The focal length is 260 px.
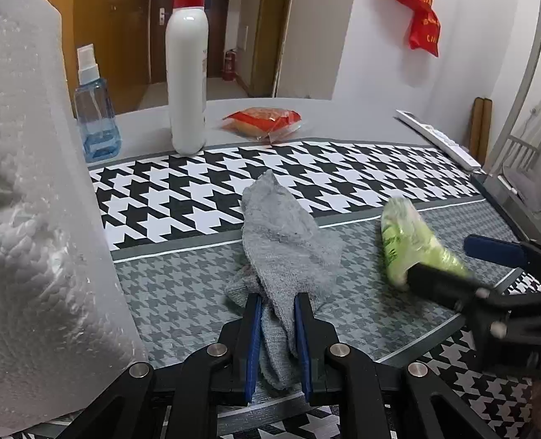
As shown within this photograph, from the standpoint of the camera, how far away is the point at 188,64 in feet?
0.592

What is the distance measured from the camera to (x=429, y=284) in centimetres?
10.9

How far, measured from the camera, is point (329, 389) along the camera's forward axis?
0.064 m

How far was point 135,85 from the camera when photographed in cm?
208.0

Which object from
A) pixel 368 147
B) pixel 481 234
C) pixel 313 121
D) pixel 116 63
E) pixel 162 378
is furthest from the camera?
pixel 116 63

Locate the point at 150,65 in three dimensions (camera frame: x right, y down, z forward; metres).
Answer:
(-1.647, -2.136, 2.785)

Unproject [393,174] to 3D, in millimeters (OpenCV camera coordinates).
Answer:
(139, -52, 263)

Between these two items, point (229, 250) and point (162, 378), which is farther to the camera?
point (229, 250)

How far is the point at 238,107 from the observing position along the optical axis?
35.3 centimetres

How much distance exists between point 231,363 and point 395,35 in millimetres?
1527

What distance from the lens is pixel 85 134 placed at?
0.211m

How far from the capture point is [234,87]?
113.52 inches

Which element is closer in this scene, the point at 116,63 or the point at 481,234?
the point at 481,234

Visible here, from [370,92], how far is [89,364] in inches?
59.68

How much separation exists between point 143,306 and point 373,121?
41.4cm

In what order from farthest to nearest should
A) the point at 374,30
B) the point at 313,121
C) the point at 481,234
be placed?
the point at 374,30
the point at 313,121
the point at 481,234

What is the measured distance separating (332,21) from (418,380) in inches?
58.65

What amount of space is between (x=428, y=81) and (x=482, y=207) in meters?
1.485

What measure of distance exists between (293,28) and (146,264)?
1.902m

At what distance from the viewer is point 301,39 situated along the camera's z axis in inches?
53.84

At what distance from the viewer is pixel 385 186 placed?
24.2 cm

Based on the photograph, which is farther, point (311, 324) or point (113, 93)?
point (113, 93)

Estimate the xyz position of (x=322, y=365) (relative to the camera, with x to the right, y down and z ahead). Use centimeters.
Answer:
(1.7, 4.8, 7.3)
